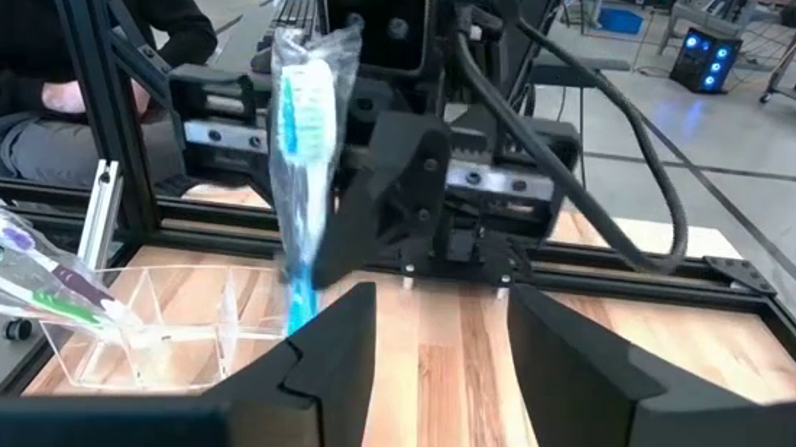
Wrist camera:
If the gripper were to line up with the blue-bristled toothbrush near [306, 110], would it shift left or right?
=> Left
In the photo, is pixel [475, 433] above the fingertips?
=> No
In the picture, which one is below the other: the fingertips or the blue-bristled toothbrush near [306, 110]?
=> The fingertips
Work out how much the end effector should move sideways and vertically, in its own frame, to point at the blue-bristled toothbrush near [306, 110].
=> Left by 4 cm, up by 4 cm
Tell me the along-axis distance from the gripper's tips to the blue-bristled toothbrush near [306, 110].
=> About 4 cm
